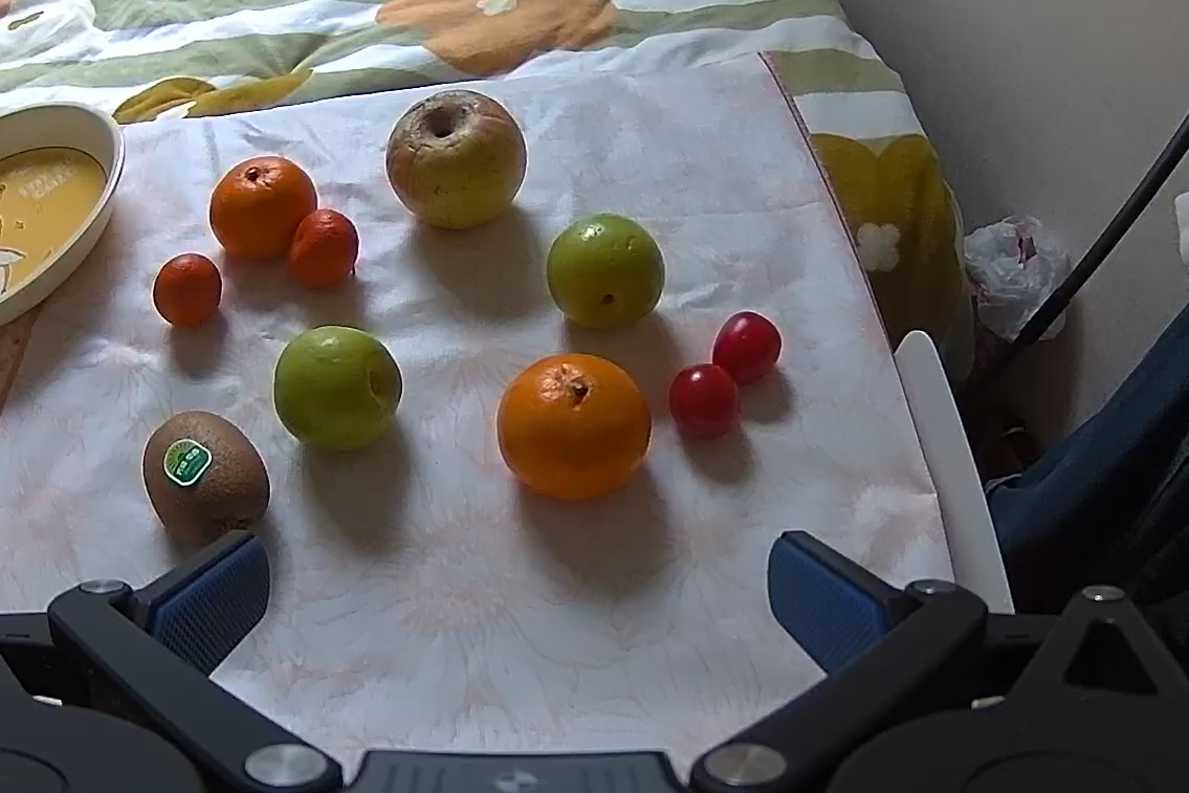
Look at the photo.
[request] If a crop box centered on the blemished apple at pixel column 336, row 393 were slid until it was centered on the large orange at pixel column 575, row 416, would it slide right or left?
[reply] Right.
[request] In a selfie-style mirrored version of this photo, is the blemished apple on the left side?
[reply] No.
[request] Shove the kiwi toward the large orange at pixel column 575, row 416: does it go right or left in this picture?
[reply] Right.
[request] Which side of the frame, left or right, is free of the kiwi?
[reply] Right.
